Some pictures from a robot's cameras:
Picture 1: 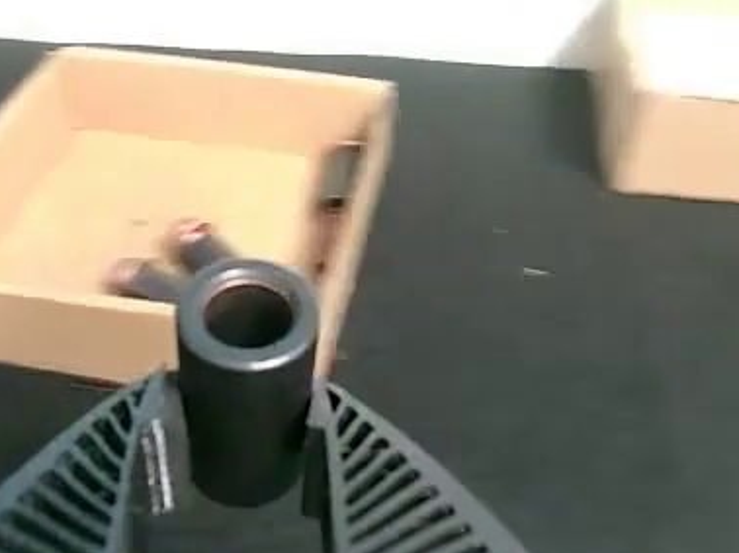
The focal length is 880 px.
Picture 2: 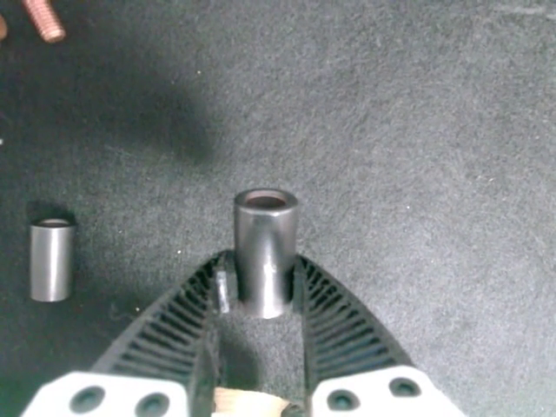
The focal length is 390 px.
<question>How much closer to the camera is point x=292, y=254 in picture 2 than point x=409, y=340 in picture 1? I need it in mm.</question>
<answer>209 mm.</answer>
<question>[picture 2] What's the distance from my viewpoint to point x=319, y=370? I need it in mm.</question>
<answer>84 mm.</answer>
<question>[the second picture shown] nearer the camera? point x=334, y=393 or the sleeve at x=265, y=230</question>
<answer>Point x=334, y=393.</answer>
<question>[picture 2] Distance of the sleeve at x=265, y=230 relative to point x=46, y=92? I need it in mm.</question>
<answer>128 mm.</answer>
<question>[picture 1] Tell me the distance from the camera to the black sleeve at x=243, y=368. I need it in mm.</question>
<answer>106 mm.</answer>
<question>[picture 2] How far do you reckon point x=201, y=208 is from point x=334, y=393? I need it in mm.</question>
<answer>125 mm.</answer>
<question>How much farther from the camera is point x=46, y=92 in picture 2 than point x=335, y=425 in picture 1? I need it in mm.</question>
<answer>55 mm.</answer>
